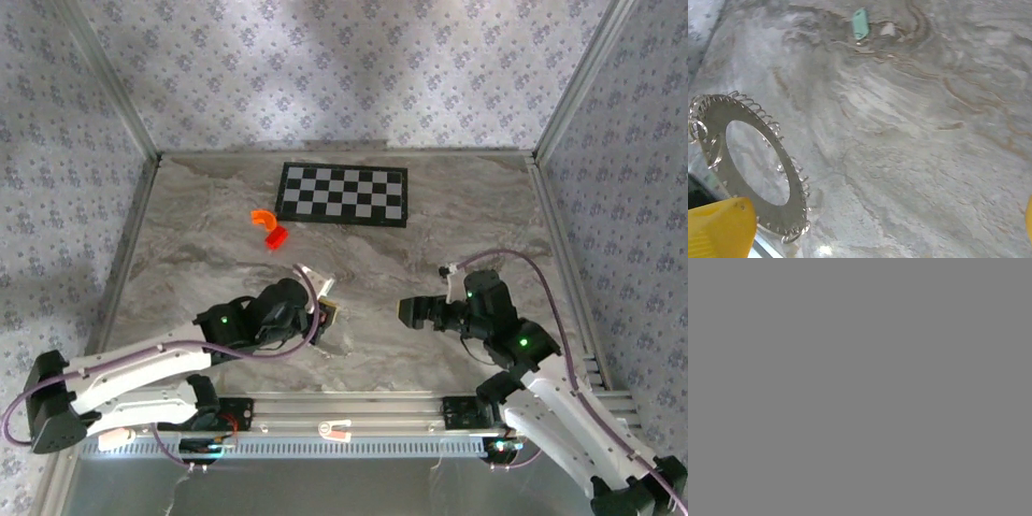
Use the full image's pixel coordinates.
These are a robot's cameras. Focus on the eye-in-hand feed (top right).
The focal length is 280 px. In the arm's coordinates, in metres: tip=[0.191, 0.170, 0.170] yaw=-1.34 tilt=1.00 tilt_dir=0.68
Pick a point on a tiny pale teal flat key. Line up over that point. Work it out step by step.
Tiny pale teal flat key: pixel (859, 24)
Going straight down, the gripper lands at: (1005, 218)
Gap right in the image: about -0.137 m
Gap up in the image: about 0.238 m
Image right, in the arm's axes = (cos(yaw), sin(yaw)) = (cos(-1.34), sin(-1.34)) = (0.229, -0.973)
Image up, in the arm's axes = (-sin(yaw), cos(yaw)) = (0.973, 0.229)
Move = gap right * image right + gap up * image up = -0.137 * (0.229, -0.973) + 0.238 * (0.973, 0.229) = (0.200, 0.188) m
Target = tip + move = (0.191, 0.170) + (0.200, 0.188) = (0.391, 0.358) m
Length of the move = sqrt(0.200^2 + 0.188^2) = 0.274 m
Already lined up (within 0.02 m)? 0.274 >= 0.02, so no
